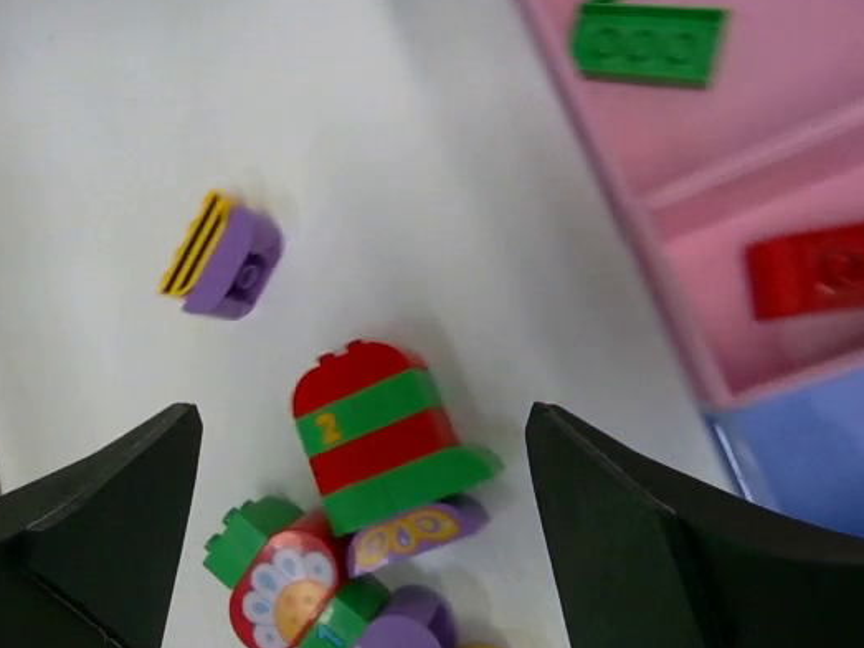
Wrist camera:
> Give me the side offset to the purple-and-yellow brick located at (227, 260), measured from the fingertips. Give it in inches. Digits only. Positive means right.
-2.8
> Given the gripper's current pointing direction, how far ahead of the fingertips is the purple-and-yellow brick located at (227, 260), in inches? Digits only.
6.5
